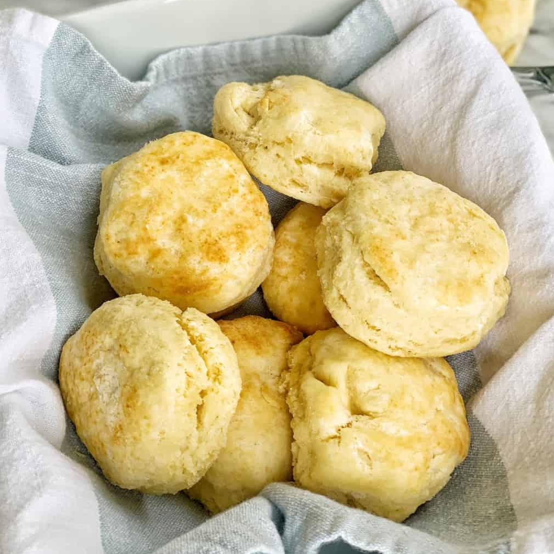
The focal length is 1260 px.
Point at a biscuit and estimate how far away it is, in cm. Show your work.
Location: (411, 266)
Edges: (327, 213), (496, 320)
Size in the image = √((496 - 327)² + (320 - 213)²) = 200 px
True size ≈ 6.4 cm
Distance from the camera = focal length × true size / size in the image = 1260 × 6.4 / 200 = 40.3 cm
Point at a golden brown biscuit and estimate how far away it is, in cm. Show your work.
Location: (254, 417)
Edges: (234, 505), (271, 320)
Size in the image = √((271 - 234)² + (505 - 320)²) = 189 px
True size ≈ 6.1 cm
Distance from the camera = focal length × true size / size in the image = 1260 × 6.1 / 189 = 40.7 cm
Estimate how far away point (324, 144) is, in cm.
43.1
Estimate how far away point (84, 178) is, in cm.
44.4
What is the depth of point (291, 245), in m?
0.439
